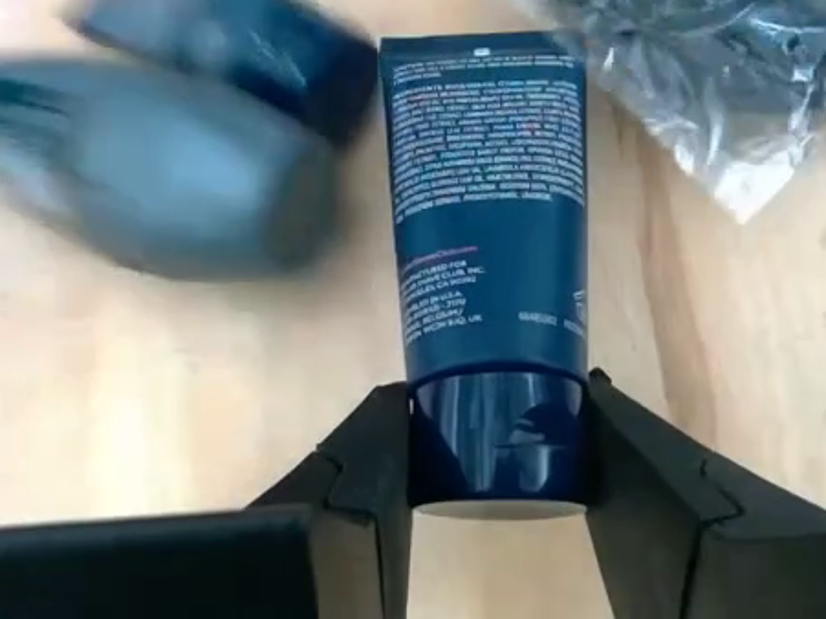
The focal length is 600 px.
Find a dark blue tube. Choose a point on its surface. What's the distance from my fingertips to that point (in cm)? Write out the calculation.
Where the fingertips would meet: pixel (495, 399), depth ≈ 11.0 cm
Dark blue tube: pixel (482, 90), depth ≈ 9.4 cm
Forward = object depth - fingertip depth = 9.4 - 11.0 = -1.6 cm
Right of the fingertips ≈ -0.4 cm
Down from the fingertips ≈ -5.1 cm
Total distance = √(forward² + right² + down²) = √((-1.6)² + (-0.4)² + (-5.1)²) = 5.4 cm
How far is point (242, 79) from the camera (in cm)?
14.1
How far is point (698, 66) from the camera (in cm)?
13.4
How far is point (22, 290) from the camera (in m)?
0.161
